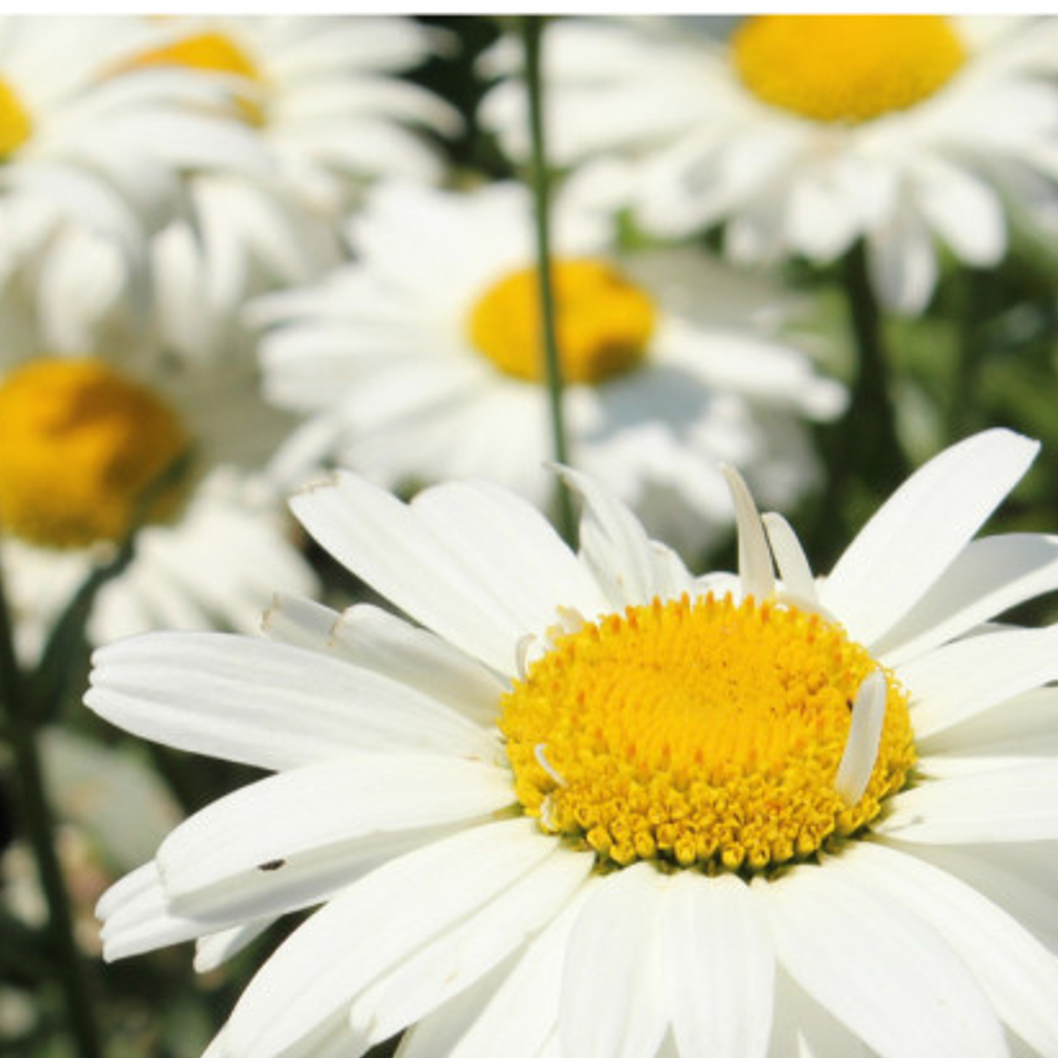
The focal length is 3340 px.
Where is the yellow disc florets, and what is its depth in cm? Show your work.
Pixel: (701, 734)
Endpoints: (505, 734), (907, 734)
Apparent size = 907 - 505 = 402 px
Physical size: about 2.6 cm
Depth = focal length * physical size / apparent size = 3340 * 2.6 / 402 = 21.6 cm
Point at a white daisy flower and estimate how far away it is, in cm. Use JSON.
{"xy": [706, 884], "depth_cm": 21.1}
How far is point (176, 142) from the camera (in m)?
0.32
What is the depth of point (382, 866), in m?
0.21
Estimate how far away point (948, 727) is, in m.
0.22
